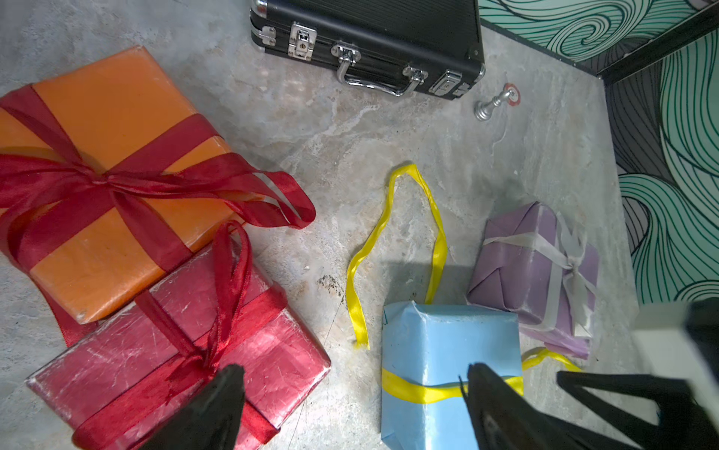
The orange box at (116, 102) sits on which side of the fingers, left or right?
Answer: left
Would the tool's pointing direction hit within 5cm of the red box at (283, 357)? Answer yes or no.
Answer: no
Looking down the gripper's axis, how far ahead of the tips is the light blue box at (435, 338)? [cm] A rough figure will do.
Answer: 10cm
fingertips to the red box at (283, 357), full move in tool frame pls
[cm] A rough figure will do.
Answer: left: 5cm, down: 8cm, forward: 7cm
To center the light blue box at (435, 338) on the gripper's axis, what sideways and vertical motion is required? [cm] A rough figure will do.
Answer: right: 8cm, down: 10cm
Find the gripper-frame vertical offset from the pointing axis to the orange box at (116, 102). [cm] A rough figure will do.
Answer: up: 8cm
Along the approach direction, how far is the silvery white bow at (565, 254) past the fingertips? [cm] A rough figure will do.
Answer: 21cm
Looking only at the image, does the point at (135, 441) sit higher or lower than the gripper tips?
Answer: lower
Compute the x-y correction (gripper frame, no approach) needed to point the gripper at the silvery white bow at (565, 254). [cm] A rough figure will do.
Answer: right: 27cm, down: 8cm
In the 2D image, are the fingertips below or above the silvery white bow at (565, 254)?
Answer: below
